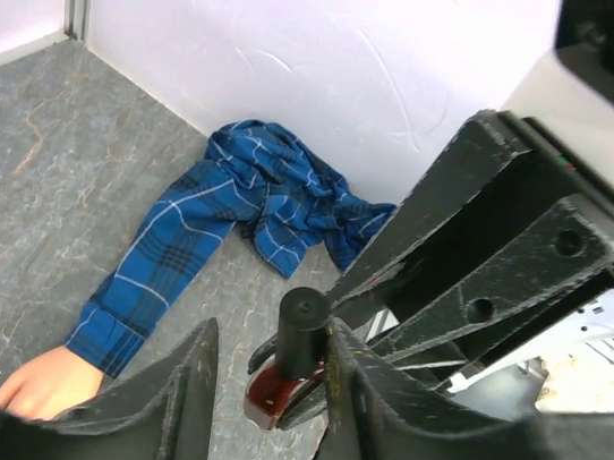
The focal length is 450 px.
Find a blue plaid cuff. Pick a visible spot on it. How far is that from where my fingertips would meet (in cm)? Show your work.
Where the fingertips would meet: at (271, 328), depth ≈ 14.9 cm
Blue plaid cuff: at (102, 340), depth ≈ 47.4 cm
Forward = object depth - fingertip depth = 47.4 - 14.9 = 32.5 cm
Right of the fingertips ≈ -18.4 cm
Down from the fingertips ≈ 5.3 cm
Straight-line distance = sqrt(forward^2 + right^2 + down^2) = sqrt(32.5^2 + (-18.4)^2 + 5.3^2) = 37.7 cm
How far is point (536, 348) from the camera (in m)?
0.480
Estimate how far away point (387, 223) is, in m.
0.163
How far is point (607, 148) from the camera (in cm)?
13.7
